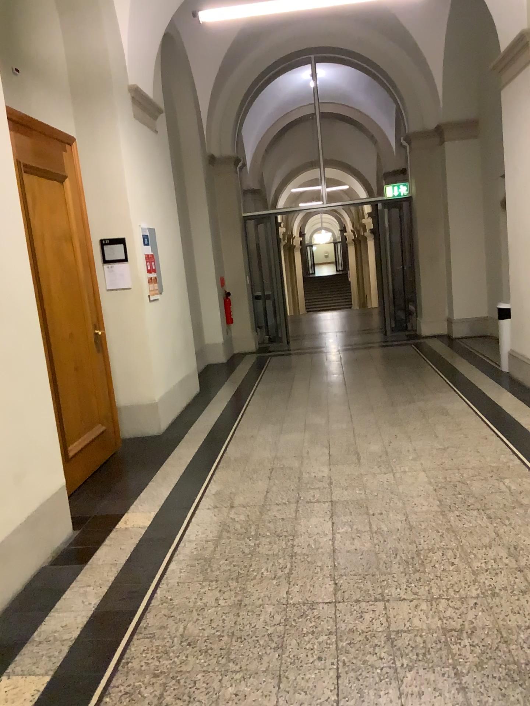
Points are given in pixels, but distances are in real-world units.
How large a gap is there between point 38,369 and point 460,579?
2.23 m

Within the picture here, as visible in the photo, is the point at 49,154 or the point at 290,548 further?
the point at 49,154

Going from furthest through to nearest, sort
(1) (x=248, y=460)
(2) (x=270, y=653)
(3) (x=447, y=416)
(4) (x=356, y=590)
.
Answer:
(3) (x=447, y=416) > (1) (x=248, y=460) > (4) (x=356, y=590) > (2) (x=270, y=653)

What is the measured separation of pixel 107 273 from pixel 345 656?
3.63 meters

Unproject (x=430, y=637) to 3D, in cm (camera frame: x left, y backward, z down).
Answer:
(-61, -215, 107)

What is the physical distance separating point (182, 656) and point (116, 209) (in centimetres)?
371

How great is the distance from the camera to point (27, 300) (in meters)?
3.02

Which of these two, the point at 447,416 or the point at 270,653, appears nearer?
the point at 270,653

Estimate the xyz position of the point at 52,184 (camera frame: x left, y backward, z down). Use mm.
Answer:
(1454, -4043, -1105)

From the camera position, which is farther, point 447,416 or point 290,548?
point 447,416

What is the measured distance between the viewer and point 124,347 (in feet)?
16.4

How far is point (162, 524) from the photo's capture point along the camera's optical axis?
3.33 metres

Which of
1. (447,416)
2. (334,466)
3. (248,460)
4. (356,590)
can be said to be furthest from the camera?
(447,416)

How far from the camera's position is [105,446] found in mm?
4492

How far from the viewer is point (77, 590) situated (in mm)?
2697

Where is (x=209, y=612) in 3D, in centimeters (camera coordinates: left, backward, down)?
(22, -244, 111)

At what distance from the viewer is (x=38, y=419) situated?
3.03m

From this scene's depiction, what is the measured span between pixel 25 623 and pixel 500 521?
225 cm

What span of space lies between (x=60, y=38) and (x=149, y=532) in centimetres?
383

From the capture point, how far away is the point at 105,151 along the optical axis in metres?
5.00

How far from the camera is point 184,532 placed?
3.19 m

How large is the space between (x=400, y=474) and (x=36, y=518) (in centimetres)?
214

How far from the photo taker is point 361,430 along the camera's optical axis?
467 cm
